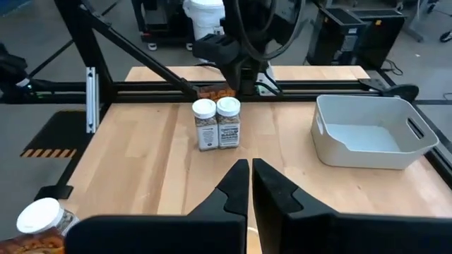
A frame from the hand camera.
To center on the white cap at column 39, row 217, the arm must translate left.
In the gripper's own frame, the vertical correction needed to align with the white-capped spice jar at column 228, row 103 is 2 in down.
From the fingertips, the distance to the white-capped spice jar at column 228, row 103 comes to 13 in.
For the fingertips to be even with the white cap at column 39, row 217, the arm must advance 5 in.
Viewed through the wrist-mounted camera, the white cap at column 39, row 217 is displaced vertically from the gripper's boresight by 5 in down.
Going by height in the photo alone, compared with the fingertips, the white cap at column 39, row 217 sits lower.
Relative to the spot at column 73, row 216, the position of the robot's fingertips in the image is higher.
